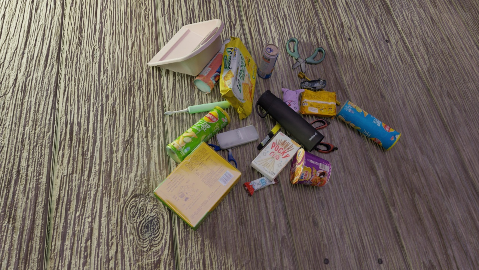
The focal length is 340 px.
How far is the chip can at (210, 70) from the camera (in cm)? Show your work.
Edge pixels: (230, 39), (194, 84)
True size across the view ≈ 20.3 cm
Apparent size = √((230 - 194)² + (84 - 39)²) = 58 px
Depth = focal length × true size / apparent size = 340 × 20.3 / 58 = 119.0 cm
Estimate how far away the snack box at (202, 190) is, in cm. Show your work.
Edge pixels: (221, 156), (174, 212)
True size across the view ≈ 21.3 cm
Apparent size = √((221 - 174)² + (212 - 156)²) = 73 px
Depth = focal length × true size / apparent size = 340 × 21.3 / 73 = 99.2 cm
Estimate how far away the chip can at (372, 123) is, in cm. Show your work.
Edge pixels: (340, 108), (396, 143)
True size across the view ≈ 22.5 cm
Apparent size = √((396 - 340)² + (143 - 108)²) = 66 px
Depth = focal length × true size / apparent size = 340 × 22.5 / 66 = 115.9 cm
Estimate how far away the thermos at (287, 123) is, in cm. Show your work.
Edge pixels: (258, 99), (318, 144)
True size across the view ≈ 24.9 cm
Apparent size = √((318 - 258)² + (144 - 99)²) = 75 px
Depth = focal length × true size / apparent size = 340 × 24.9 / 75 = 112.9 cm
